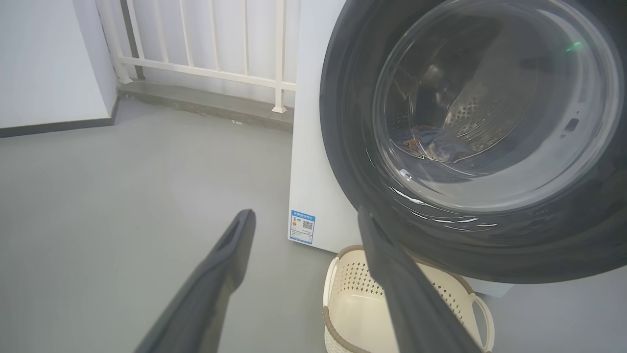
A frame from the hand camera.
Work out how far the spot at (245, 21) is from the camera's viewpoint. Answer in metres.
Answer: About 1.106 metres.
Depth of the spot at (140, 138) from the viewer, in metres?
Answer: About 1.111 metres.
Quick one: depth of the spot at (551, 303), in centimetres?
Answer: About 57.9 centimetres.
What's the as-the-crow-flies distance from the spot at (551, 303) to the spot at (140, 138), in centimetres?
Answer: About 161.3 centimetres.
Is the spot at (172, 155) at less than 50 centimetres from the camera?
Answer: No.
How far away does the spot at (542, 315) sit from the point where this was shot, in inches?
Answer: About 21.7 inches.
